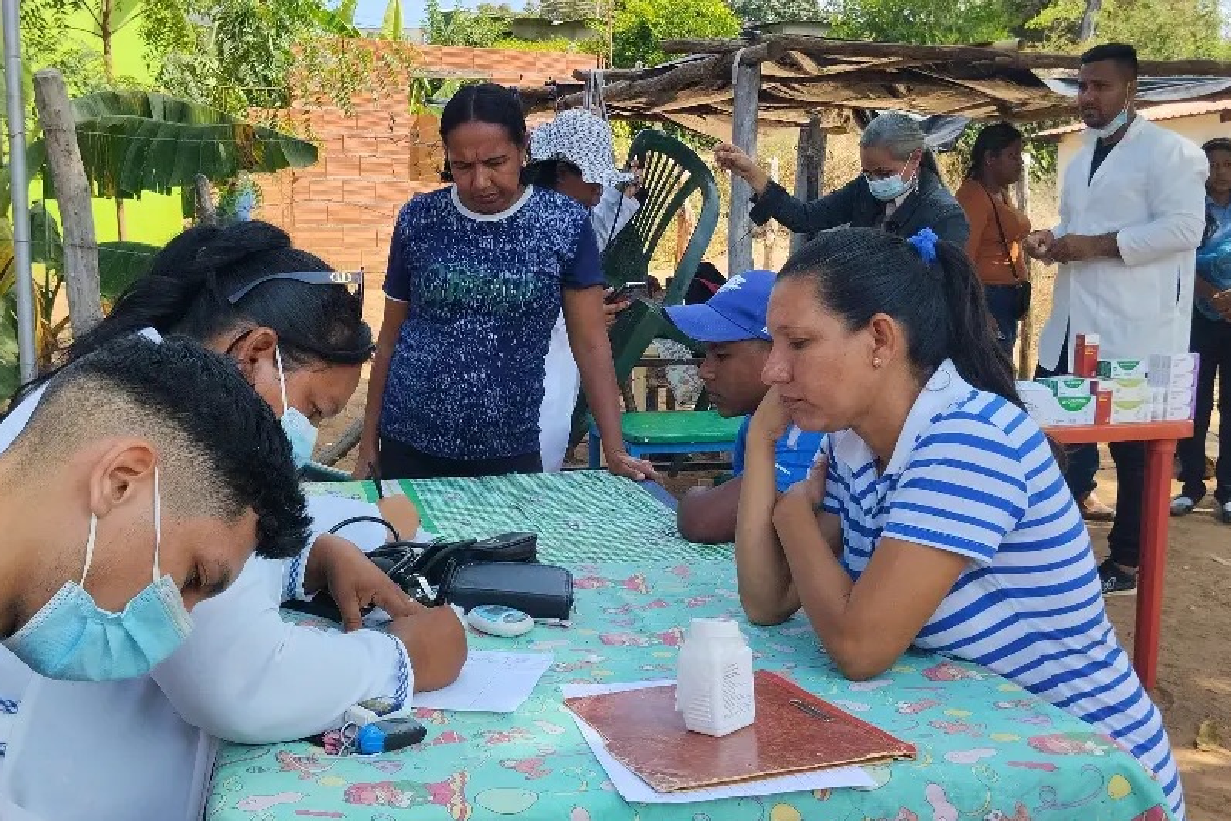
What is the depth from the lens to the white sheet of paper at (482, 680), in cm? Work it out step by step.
Edges: (413, 706), (552, 656)
True size across the view ≈ 21.6 cm
Size in pixels = √((552 − 413)² + (706 − 656)²) = 148 px
Focal length ≈ 1330 px
Distance = focal length × true size / size in pixels = 1330 × 21.6 / 148 = 194.1 cm
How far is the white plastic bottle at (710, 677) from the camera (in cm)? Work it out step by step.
Edges: (711, 618), (717, 737)
True size across the view ≈ 15.4 cm
Size in pixels = √((717 − 711)² + (737 − 618)²) = 119 px
Distance = focal length × true size / size in pixels = 1330 × 15.4 / 119 = 172.1 cm
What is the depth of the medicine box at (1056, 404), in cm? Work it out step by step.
Edges: (1021, 400), (1096, 398)
True size across the view ≈ 23.9 cm
Size in pixels = √((1096 − 1021)² + (400 − 398)²) = 75 px
Distance = focal length × true size / size in pixels = 1330 × 23.9 / 75 = 423.8 cm
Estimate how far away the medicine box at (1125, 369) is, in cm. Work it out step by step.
Edges: (1097, 369), (1148, 367)
True size across the view ≈ 16.5 cm
Size in pixels = √((1148 − 1097)² + (369 − 367)²) = 51 px
Distance = focal length × true size / size in pixels = 1330 × 16.5 / 51 = 430.3 cm
